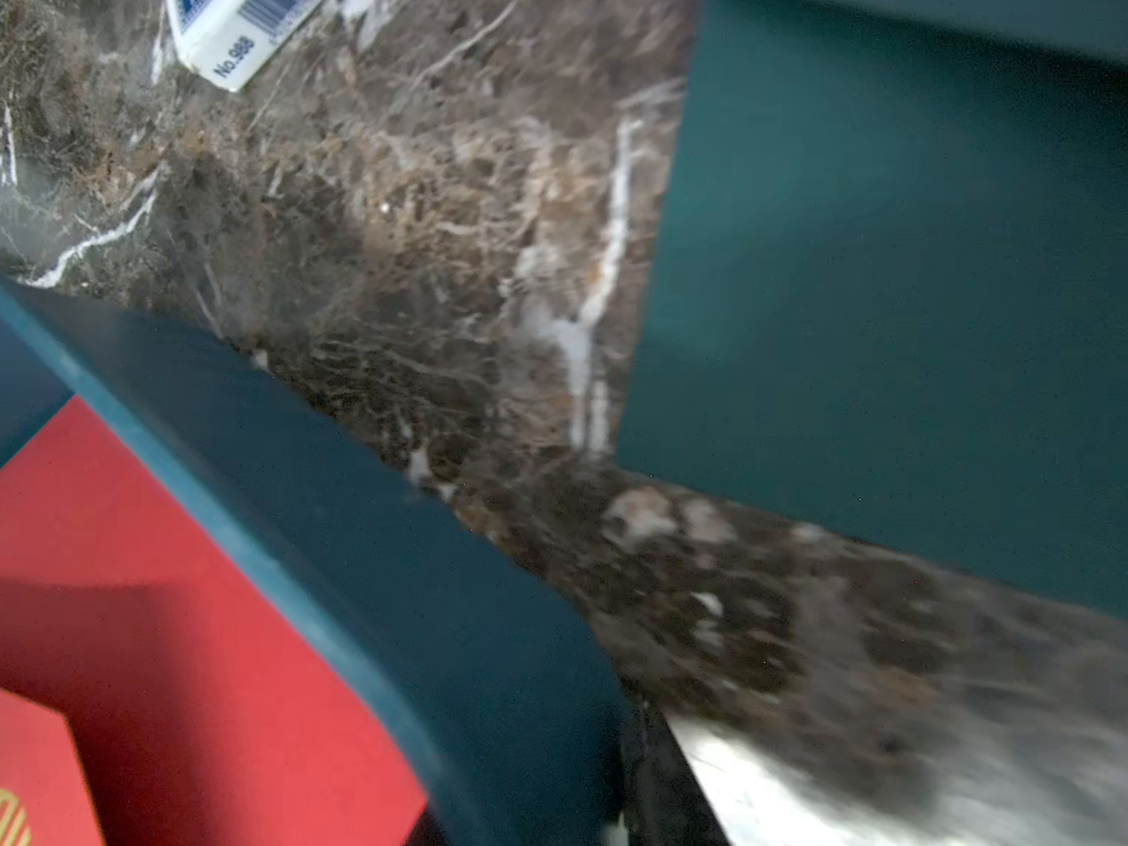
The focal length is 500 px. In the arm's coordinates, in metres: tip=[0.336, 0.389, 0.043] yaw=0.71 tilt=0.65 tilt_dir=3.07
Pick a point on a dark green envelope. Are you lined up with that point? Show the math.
Dark green envelope: at (956, 352)
Where the gripper would land if lowered straight down: (614, 669)
Error right in the picture ≈ 0.064 m
Error up in the picture ≈ 0.067 m
Picture right, in the arm's axes = (cos(yaw), sin(yaw)) = (cos(0.71), sin(0.71)) = (0.758, 0.652)
Picture up, in the arm's axes = (-sin(yaw), cos(yaw)) = (-0.652, 0.758)
Move = error right × picture right + error up × picture up = 0.064 × (0.758, 0.652) + 0.067 × (-0.652, 0.758) = (0.005, 0.093) m
Goal = tip + move = (0.336, 0.389) + (0.005, 0.093) = (0.341, 0.482) m
Length of the move = √(0.005² + 0.093²) = 0.093 m
Lined up (within 0.02 m)? 0.093 ≥ 0.02, so no
